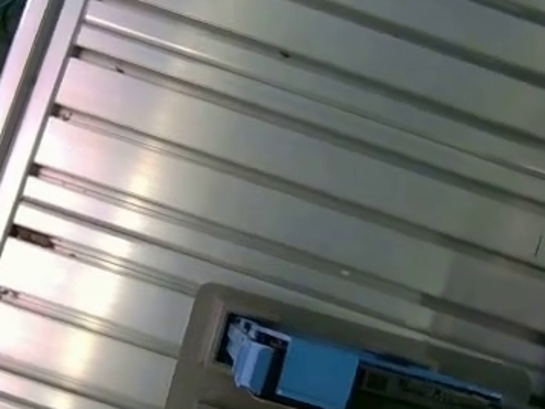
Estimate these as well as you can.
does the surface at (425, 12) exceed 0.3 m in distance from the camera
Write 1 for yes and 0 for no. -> 1
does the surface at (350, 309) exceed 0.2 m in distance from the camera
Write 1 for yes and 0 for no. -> 1
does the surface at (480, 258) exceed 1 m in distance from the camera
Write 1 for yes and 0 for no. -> 0
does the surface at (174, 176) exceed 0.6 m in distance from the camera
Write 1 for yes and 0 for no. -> 0
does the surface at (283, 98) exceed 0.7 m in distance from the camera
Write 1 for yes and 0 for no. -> 0
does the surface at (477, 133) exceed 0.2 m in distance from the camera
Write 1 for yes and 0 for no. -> 1
